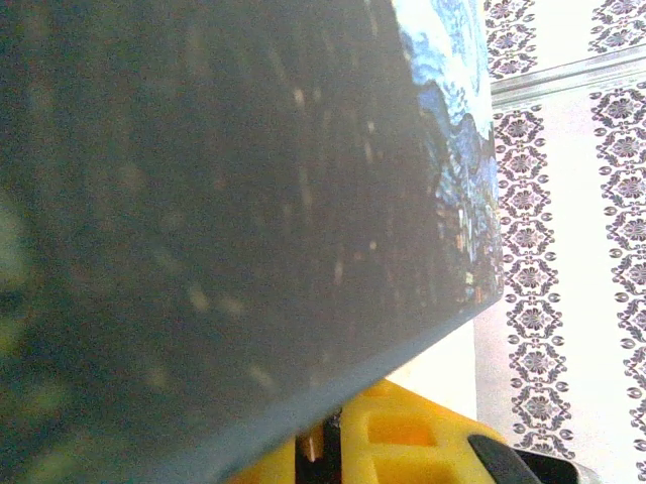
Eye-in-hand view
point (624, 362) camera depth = 50 centimeters
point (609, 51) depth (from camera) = 56 centimeters
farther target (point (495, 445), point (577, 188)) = point (577, 188)
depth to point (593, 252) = 54 centimeters
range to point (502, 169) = 63 centimeters
